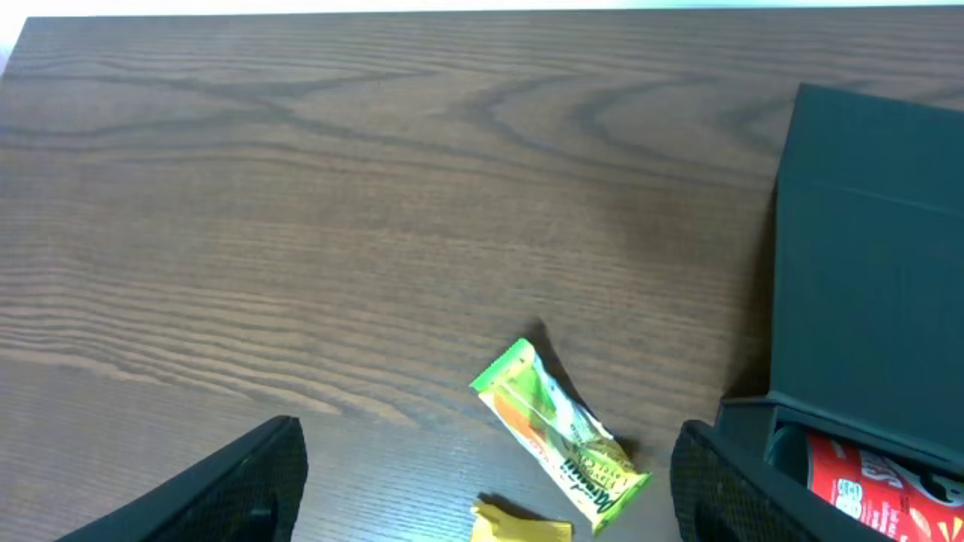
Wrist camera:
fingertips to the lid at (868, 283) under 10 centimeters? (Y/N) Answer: N.
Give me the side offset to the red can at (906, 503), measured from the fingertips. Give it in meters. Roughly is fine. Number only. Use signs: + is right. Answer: 0.19
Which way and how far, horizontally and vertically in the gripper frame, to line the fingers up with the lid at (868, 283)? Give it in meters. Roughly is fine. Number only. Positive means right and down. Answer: 0.23, 0.06
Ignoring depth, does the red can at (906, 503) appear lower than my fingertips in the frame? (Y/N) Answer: Y.
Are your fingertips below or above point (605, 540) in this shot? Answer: Above.
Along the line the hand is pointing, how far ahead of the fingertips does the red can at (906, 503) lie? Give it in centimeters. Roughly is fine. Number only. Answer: 8
